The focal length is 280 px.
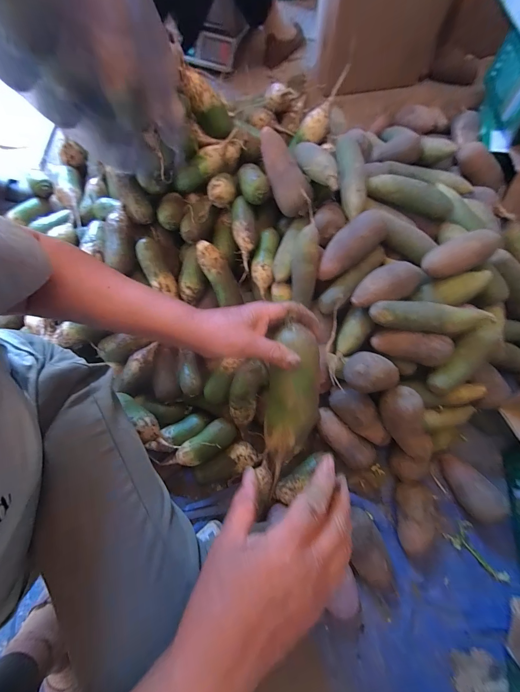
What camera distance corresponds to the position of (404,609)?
1.807 feet

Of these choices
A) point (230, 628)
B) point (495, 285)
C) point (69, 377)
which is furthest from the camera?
point (495, 285)

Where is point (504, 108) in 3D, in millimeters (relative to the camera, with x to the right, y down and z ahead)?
(607, -589, 692)

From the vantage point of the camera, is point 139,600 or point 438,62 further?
point 438,62

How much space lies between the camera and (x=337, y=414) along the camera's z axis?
586 millimetres

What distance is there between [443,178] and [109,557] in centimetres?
90.0

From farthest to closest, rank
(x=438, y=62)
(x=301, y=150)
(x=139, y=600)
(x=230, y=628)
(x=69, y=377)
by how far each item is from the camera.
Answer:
(x=438, y=62)
(x=301, y=150)
(x=69, y=377)
(x=139, y=600)
(x=230, y=628)

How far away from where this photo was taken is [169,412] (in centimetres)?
66.8

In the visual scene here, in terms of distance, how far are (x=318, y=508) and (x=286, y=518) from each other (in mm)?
23

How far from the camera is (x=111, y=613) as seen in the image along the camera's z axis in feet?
0.691

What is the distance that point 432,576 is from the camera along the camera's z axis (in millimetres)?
556

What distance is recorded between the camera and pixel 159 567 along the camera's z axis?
0.236 meters

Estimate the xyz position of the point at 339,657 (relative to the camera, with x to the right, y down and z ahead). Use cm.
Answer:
(15.0, 59.1, 52.9)

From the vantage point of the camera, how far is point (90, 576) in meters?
0.229

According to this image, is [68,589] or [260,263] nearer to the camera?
[68,589]

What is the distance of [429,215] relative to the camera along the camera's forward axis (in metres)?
0.594

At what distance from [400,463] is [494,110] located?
0.950 m

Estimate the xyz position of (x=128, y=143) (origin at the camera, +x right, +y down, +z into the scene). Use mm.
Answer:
(-245, -377, 519)

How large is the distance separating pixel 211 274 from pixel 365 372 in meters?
0.385

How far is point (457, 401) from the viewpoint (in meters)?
0.546

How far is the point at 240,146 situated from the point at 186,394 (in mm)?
610

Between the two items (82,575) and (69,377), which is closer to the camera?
(82,575)

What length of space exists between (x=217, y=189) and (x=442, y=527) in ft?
2.858
